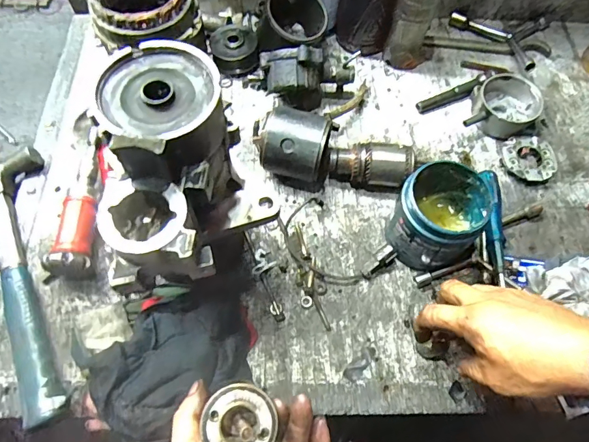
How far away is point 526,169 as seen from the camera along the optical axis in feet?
1.804

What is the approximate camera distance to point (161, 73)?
29.1cm

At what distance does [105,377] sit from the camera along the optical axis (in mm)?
400

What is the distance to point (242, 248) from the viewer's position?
50.5cm

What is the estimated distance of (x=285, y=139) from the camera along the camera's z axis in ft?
1.599

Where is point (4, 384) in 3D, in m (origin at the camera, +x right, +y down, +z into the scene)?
(-0.296, 0.167, 0.435)

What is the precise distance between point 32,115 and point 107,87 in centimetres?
44.5

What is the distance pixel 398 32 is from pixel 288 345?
44.3cm

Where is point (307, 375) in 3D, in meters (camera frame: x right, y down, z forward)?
(0.014, 0.163, 0.449)

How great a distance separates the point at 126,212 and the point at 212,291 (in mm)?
201

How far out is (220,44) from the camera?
0.607 metres

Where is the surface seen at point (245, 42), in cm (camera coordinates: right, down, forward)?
(-7.0, -25.3, 60.5)

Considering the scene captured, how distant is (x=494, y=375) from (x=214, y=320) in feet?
0.880

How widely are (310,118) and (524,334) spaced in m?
0.311

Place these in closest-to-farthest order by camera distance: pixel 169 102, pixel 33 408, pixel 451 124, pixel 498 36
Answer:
pixel 169 102 < pixel 33 408 < pixel 451 124 < pixel 498 36

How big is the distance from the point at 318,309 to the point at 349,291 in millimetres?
42

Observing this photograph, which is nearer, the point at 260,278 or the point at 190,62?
the point at 190,62

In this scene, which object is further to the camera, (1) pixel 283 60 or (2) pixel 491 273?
(1) pixel 283 60

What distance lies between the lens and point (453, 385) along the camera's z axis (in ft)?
1.471

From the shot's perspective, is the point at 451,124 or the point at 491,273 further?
the point at 451,124

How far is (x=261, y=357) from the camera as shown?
45.5 cm

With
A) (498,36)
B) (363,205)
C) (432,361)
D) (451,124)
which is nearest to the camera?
(432,361)

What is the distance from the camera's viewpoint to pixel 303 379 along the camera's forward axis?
17.63 inches
